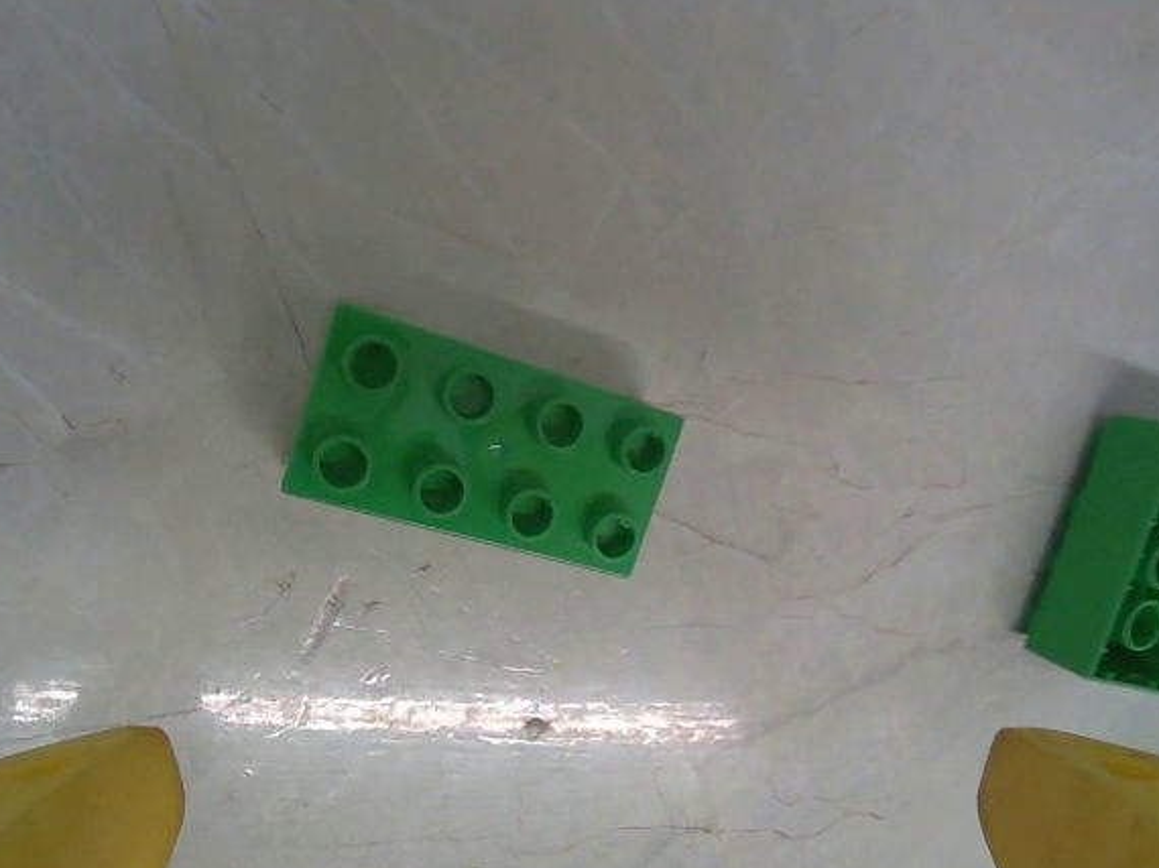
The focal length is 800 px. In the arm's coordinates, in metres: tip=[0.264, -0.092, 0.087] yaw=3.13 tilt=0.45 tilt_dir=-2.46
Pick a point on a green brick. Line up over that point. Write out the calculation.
Green brick: pixel (480, 464)
Spot straight below the gripper: (454, 593)
Error right in the picture ~ 0.001 m
Error up in the picture ~ 0.029 m
Picture right, in the arm's axes = (cos(yaw), sin(yaw)) = (cos(3.13), sin(3.13)) = (-1.000, 0.012)
Picture up, in the arm's axes = (-sin(yaw), cos(yaw)) = (-0.012, -1.000)
Move = error right * picture right + error up * picture up = 0.001 * (-1.000, 0.012) + 0.029 * (-0.012, -1.000) = (-0.001, -0.029) m
Goal = tip + move = (0.264, -0.092) + (-0.001, -0.029) = (0.263, -0.121) m
Distance to move = sqrt((-0.001)**2 + (-0.029)**2) = 0.029 m
Lined up before moving (within 0.02 m)? 0.029 >= 0.02, so no
